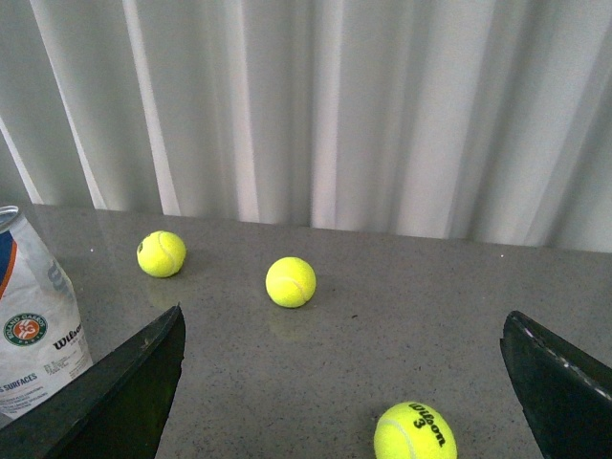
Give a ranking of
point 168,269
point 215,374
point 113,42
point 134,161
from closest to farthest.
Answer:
1. point 215,374
2. point 168,269
3. point 113,42
4. point 134,161

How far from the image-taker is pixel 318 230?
70.5cm

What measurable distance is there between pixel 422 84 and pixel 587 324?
40.7 cm

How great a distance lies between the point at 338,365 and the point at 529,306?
297 mm

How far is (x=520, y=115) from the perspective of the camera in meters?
0.59

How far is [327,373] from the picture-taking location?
0.43 m

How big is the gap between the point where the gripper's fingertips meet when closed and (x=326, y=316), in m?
0.41

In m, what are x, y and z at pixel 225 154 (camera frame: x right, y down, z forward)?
(-0.147, -0.144, 0.686)

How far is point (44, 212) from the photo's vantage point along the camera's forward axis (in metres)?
0.73

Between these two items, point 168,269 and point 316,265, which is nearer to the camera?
point 168,269

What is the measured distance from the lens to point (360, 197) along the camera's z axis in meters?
0.68

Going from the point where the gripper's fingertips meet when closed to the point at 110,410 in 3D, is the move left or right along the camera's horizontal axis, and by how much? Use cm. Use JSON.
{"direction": "left", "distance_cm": 4.4}

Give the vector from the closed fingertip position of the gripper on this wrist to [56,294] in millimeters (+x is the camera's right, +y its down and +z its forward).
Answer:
(-195, 22, 182)

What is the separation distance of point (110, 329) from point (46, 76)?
0.46m

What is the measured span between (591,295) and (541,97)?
30.2 centimetres

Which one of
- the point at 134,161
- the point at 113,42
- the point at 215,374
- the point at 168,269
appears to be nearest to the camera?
the point at 215,374

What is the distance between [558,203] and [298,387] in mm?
547

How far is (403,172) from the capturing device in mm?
656

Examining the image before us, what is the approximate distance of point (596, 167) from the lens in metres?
0.61

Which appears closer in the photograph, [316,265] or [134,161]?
[316,265]

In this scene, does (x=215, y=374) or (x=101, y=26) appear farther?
(x=101, y=26)

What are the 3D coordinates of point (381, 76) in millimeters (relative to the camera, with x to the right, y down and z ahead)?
(112, -237, 572)

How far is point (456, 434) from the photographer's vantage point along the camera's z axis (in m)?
0.37

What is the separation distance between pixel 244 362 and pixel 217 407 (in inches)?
2.43

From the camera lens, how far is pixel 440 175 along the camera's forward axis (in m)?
0.63

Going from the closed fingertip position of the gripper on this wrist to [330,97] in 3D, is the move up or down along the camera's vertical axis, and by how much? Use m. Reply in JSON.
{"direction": "up", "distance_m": 0.232}

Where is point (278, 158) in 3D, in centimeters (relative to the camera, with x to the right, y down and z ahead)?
(-4.8, -13.2, 66.3)
